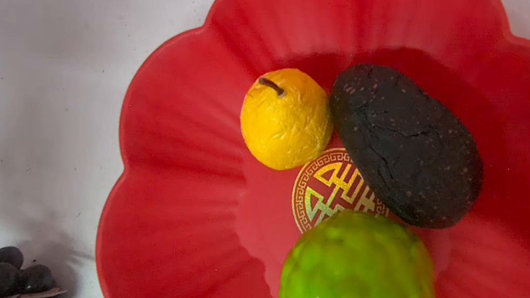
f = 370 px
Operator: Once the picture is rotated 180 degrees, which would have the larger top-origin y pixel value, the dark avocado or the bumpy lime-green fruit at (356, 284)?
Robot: The dark avocado
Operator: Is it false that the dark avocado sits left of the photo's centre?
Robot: Yes
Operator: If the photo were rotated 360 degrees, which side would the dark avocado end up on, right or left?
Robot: Right
